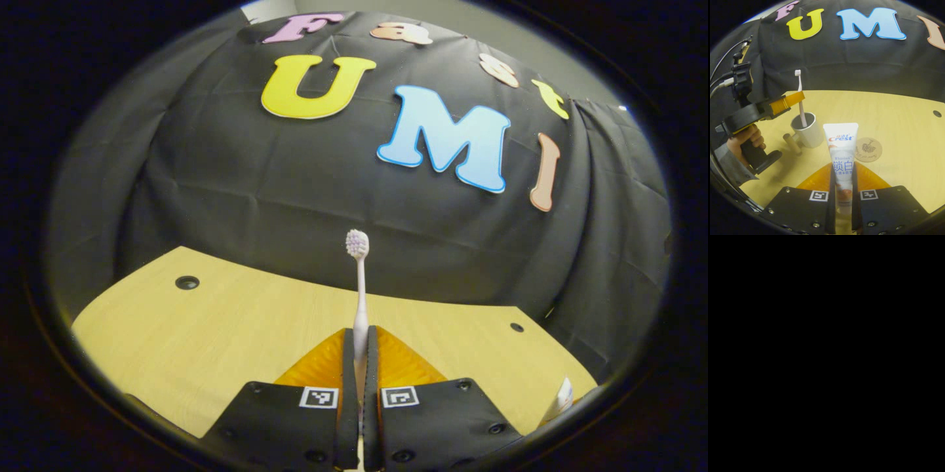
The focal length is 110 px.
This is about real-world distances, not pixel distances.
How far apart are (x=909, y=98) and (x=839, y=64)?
0.469 meters

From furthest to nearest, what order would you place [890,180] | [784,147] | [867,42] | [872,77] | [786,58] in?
1. [786,58]
2. [872,77]
3. [867,42]
4. [784,147]
5. [890,180]

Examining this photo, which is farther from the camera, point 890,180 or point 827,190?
point 890,180

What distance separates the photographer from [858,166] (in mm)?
121

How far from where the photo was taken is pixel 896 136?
29.4 cm

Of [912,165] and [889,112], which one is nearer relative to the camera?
[912,165]

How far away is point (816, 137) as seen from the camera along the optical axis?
0.297 meters

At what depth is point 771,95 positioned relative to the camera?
84.2 centimetres

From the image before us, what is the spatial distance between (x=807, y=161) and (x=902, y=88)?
61.7 cm

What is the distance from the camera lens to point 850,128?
0.114 metres

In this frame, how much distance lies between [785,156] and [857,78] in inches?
22.90

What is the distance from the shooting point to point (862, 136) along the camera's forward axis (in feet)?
1.077

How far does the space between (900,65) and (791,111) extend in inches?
25.26

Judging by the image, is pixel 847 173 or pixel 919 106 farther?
pixel 919 106

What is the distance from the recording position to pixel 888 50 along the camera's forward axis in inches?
14.56

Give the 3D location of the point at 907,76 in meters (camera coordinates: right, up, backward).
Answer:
(0.418, 0.262, -0.409)

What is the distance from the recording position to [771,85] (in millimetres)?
805

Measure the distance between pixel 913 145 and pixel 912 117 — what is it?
0.164m

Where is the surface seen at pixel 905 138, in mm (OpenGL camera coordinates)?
(256, -80, -276)

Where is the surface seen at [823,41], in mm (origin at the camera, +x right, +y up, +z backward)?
(-49, 526, -486)

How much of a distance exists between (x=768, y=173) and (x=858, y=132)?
353mm

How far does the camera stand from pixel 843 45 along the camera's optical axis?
1.516ft

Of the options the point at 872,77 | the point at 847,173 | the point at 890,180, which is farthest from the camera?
the point at 872,77
